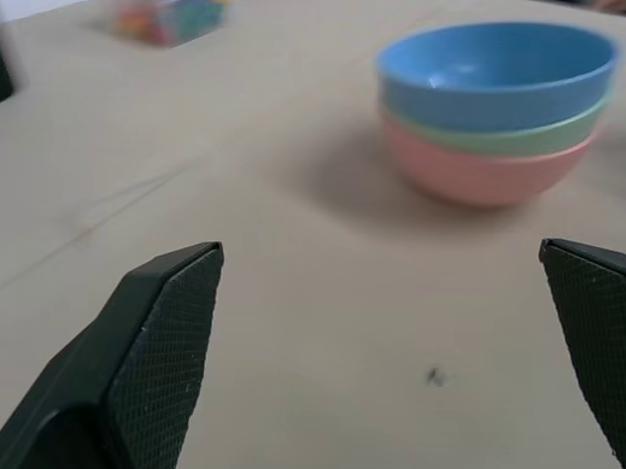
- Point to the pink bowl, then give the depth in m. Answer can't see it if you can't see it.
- (490, 175), 0.261 m
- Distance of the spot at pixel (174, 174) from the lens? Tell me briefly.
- Around 0.347 m.
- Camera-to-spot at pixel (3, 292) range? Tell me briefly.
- About 0.270 m from the camera.
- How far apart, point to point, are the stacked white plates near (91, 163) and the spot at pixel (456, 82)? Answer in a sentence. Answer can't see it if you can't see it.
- can't see it
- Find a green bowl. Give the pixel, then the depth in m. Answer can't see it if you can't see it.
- (503, 135), 0.242 m
